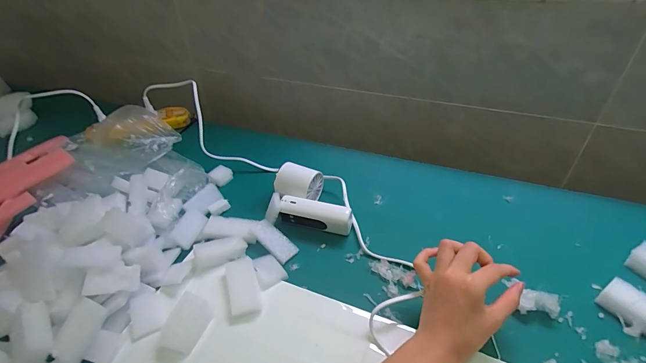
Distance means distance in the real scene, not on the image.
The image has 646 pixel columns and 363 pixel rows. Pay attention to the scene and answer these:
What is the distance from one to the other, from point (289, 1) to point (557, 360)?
64.7cm

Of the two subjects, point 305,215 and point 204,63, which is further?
point 204,63

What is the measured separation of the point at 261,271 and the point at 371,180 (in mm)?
230

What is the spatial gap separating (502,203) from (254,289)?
361mm

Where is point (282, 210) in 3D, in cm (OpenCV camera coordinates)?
(-5.4, 3.8, 45.9)

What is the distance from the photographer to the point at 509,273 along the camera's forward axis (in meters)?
0.329

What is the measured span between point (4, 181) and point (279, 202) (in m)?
0.452

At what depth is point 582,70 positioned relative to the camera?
1.686ft

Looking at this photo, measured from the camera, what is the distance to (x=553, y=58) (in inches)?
20.40

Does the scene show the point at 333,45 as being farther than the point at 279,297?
Yes

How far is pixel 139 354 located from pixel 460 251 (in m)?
0.337

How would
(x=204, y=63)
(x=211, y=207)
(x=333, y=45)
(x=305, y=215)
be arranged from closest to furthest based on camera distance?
1. (x=305, y=215)
2. (x=211, y=207)
3. (x=333, y=45)
4. (x=204, y=63)

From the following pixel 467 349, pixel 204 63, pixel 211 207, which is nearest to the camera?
pixel 467 349

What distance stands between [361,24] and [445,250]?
1.452 feet

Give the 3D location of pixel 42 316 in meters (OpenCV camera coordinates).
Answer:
(-0.286, 0.138, 0.353)

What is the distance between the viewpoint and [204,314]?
0.369 metres

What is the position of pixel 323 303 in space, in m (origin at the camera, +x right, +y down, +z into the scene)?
(0.001, 0.134, 0.379)

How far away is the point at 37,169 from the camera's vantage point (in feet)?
1.852

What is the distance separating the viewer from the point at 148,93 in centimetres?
64.1

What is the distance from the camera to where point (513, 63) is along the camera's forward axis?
54.2cm

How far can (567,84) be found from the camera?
535mm

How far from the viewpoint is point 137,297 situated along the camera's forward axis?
387mm

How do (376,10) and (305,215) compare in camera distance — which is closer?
(305,215)
